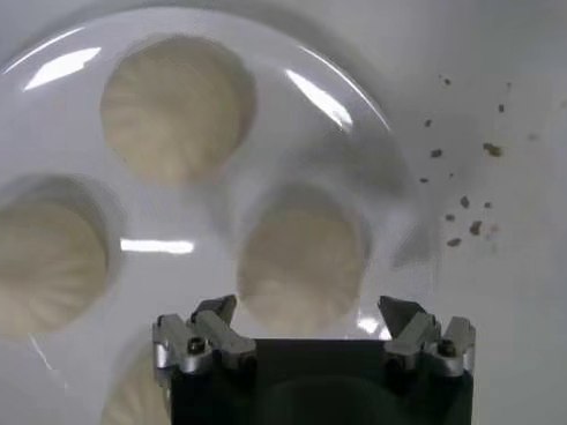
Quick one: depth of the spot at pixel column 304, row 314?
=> 25.5 centimeters
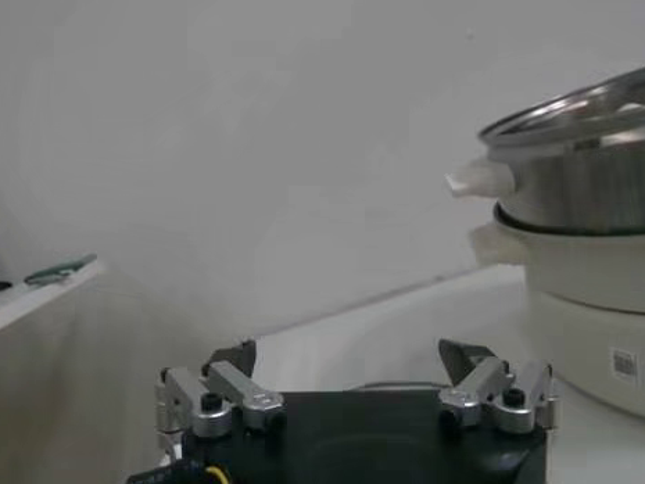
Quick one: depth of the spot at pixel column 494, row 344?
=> 48.9 centimeters
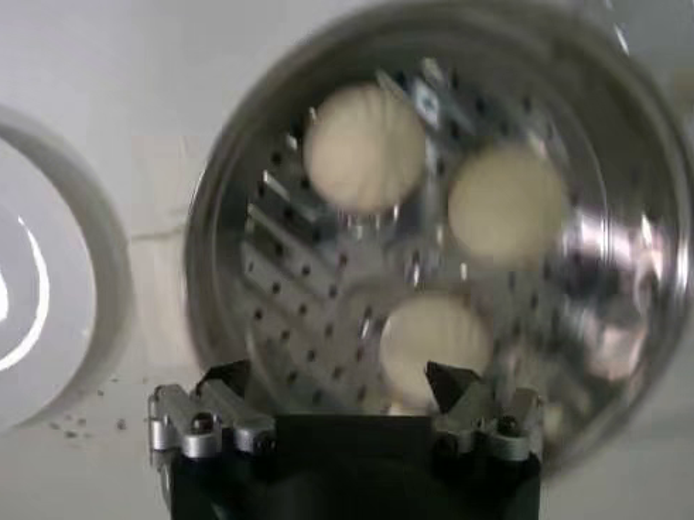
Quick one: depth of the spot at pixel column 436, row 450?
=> 15.3 centimeters
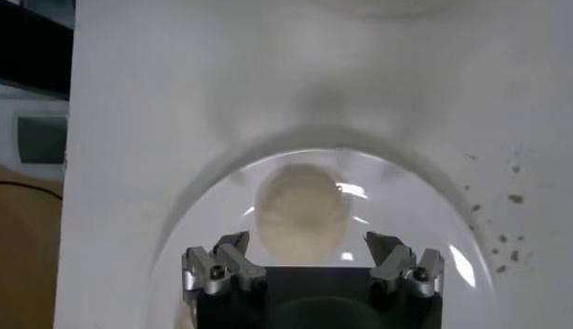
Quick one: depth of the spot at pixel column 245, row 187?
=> 28.6 centimeters
